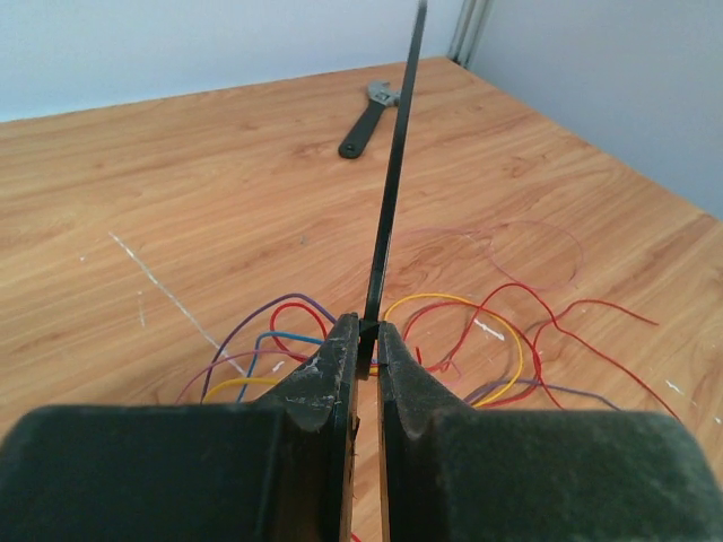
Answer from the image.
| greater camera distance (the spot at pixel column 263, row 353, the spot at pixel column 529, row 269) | The spot at pixel column 529, row 269. |
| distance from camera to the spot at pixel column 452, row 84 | 64 centimeters. |
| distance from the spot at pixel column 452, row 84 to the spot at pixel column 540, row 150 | 18 centimeters. |
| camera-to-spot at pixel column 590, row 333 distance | 35 centimeters. |
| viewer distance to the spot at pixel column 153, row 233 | 34 centimeters. |
